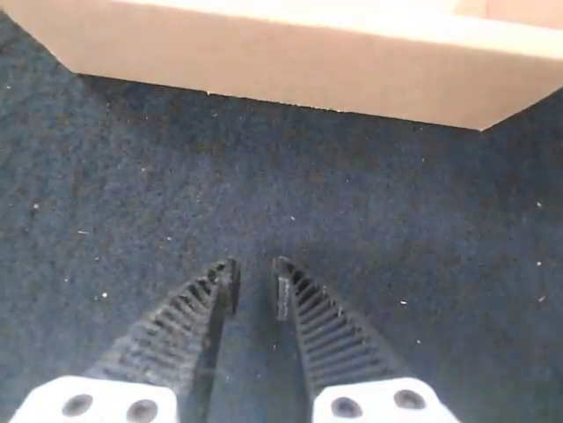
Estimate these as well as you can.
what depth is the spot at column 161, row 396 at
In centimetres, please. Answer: Roughly 7.2 centimetres.
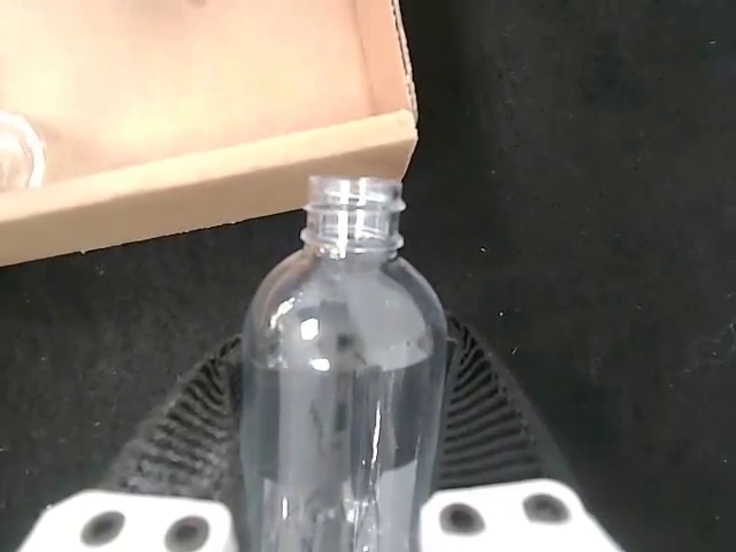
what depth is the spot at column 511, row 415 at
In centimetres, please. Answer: Roughly 9.7 centimetres.
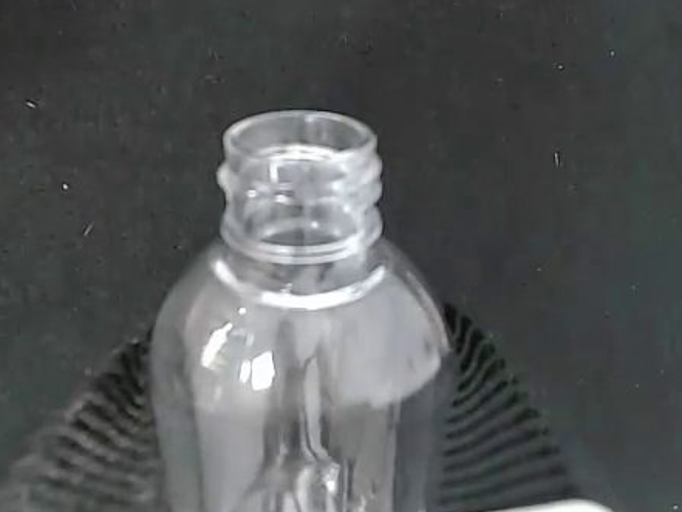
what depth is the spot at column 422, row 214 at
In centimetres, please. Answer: Roughly 20.2 centimetres.
